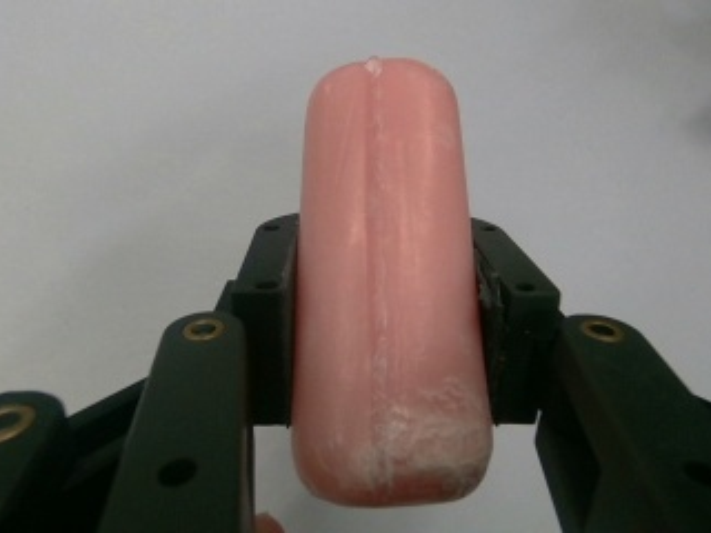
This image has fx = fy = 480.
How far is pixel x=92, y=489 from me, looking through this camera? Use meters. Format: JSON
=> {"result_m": 0.062}
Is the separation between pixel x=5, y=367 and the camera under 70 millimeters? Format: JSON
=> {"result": false}
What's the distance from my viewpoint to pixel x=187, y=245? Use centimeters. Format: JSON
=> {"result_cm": 18.3}
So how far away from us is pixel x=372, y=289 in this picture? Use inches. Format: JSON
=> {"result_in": 3.2}
